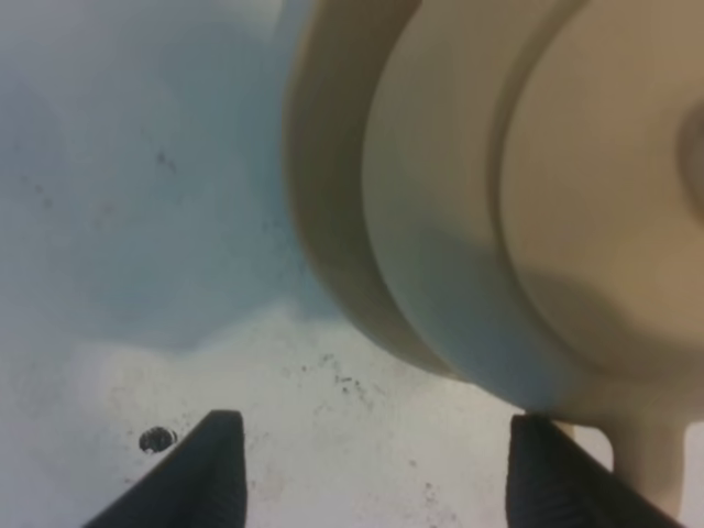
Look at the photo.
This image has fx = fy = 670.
<question>Please report the distance between the fingertips and the teapot at [528, 220].
(A) 11 cm
(B) 5 cm</question>
<answer>(B)</answer>
